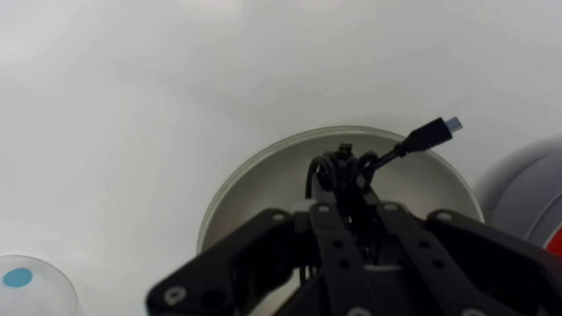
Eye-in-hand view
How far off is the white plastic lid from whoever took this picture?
0.274m
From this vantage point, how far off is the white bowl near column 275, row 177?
0.263m
